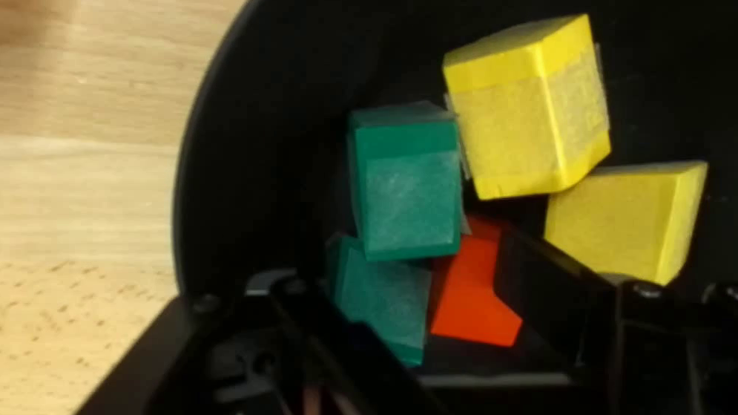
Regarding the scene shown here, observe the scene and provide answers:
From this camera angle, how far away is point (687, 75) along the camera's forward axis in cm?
16.4

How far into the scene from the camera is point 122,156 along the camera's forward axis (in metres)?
0.175

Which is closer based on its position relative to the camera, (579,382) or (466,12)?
(579,382)

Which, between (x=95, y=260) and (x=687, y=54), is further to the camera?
(x=95, y=260)

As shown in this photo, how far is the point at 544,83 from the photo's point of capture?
0.143 metres

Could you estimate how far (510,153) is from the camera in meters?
0.156

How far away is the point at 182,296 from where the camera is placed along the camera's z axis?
0.369ft

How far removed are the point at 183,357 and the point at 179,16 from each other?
0.113 metres

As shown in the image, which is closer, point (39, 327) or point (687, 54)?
point (687, 54)

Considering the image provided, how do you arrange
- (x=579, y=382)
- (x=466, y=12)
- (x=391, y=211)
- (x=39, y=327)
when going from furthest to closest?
(x=39, y=327)
(x=466, y=12)
(x=391, y=211)
(x=579, y=382)

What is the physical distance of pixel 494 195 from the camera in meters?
0.163

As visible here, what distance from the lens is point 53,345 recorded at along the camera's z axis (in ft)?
0.625

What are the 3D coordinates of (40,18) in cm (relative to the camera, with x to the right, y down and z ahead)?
(-9.9, -5.7, 16.0)

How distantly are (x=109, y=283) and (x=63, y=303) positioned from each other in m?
0.019

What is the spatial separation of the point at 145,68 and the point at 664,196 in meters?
0.153

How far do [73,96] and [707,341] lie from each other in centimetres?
18.1

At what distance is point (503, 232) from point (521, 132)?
0.112ft

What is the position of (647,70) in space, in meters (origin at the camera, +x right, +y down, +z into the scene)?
(0.082, -0.041, 0.170)

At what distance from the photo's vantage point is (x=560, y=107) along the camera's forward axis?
5.77 inches

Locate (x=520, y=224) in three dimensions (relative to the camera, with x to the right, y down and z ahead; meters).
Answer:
(0.052, 0.006, 0.192)

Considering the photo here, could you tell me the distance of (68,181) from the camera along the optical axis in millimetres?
175

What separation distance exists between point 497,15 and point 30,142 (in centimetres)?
15.2

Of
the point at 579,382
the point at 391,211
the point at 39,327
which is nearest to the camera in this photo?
the point at 579,382
